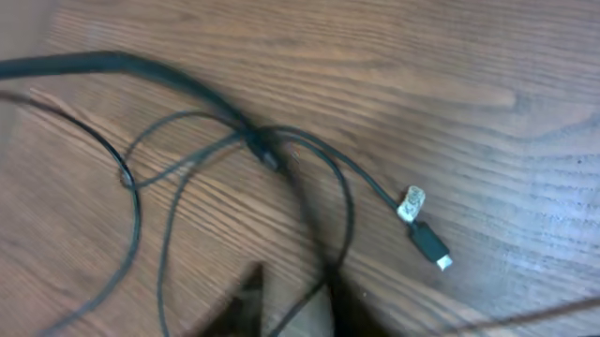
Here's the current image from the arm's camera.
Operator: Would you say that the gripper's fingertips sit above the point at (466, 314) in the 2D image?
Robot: Yep.
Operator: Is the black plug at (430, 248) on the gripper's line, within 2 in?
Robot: nope
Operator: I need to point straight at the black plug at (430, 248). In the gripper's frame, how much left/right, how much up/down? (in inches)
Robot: Aligning the claw with the black plug at (430, 248) in the end effector's frame takes 2.9 in to the right and 1.7 in down.
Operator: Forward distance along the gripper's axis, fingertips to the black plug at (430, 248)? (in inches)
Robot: The approach depth from the fingertips to the black plug at (430, 248) is about 2.5 in.
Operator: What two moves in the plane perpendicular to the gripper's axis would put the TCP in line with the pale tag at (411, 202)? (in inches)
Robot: The sideways and vertical offset from the gripper's axis to the pale tag at (411, 202) is 2.6 in to the right and 1.1 in down.
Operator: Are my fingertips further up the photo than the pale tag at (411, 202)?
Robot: Nope.
